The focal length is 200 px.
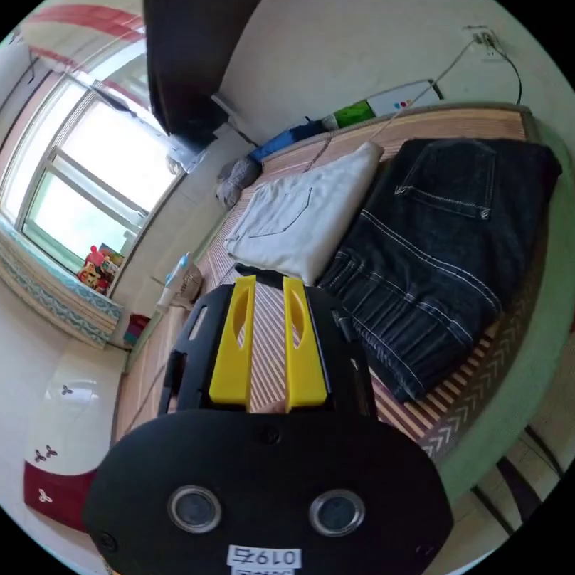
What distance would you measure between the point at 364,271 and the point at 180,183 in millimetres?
2118

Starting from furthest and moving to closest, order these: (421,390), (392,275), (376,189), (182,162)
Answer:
(182,162) → (376,189) → (392,275) → (421,390)

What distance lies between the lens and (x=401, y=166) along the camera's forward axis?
363mm

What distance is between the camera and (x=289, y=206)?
23.01 inches

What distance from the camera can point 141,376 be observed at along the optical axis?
123.4cm

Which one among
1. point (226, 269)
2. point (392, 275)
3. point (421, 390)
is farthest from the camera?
point (226, 269)

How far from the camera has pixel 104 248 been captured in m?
1.698

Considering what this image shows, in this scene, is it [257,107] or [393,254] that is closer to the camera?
[393,254]

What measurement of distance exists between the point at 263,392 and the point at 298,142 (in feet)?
4.373

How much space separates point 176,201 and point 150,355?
59.50 inches

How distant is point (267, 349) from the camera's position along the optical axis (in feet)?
1.519

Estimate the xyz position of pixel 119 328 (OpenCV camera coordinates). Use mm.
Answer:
(-2030, 521, 1874)

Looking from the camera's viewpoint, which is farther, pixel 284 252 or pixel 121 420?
pixel 121 420

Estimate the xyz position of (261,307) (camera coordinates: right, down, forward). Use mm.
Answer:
(-73, 58, 564)

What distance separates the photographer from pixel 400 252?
11.62 inches

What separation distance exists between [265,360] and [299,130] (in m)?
1.306

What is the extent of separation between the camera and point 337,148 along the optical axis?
745 millimetres

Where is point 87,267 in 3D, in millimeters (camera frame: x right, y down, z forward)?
(-2312, -220, 1583)

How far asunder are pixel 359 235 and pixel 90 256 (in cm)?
271.2

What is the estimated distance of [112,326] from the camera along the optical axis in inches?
66.36

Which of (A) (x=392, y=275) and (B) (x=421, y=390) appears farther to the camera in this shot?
(A) (x=392, y=275)

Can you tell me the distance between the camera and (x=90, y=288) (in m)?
1.549

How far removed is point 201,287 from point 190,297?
3.68 inches
